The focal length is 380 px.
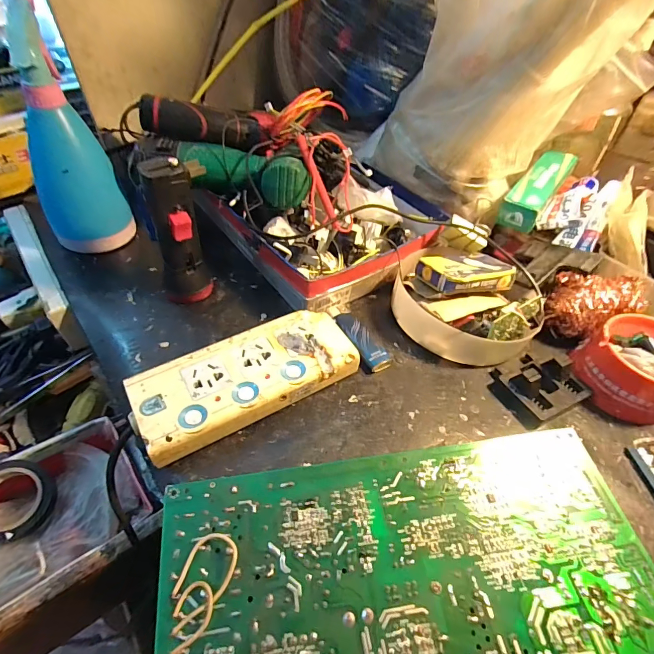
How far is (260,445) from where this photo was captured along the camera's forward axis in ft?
0.932

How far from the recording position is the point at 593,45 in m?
0.319

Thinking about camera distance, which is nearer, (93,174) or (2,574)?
(2,574)

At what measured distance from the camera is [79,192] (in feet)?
1.212

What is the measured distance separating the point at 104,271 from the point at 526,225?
17.01 inches

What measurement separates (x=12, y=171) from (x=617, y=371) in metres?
0.695

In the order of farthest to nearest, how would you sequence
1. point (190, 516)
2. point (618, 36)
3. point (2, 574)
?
1. point (618, 36)
2. point (2, 574)
3. point (190, 516)

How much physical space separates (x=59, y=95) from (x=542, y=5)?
403 millimetres

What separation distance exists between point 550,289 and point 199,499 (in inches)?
14.39

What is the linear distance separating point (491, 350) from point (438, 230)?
0.141 m

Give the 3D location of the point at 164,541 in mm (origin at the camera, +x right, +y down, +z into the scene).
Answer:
(-93, 123, 207)

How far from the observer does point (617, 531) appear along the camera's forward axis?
0.232 m

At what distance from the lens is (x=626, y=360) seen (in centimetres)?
32.2

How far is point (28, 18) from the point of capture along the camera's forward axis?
1.034 ft

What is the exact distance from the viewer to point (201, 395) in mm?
277

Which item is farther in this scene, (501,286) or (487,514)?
(501,286)

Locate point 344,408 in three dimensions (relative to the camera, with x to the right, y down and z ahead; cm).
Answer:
(1.4, 6.7, 31.0)

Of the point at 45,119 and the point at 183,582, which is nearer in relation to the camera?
the point at 183,582

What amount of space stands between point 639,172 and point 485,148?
0.229 meters

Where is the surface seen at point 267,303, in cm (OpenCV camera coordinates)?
(-6.1, -2.3, 38.6)

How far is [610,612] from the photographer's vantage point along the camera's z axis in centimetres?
20.7

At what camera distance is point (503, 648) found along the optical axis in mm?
192

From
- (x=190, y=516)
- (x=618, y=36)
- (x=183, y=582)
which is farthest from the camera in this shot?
(x=618, y=36)
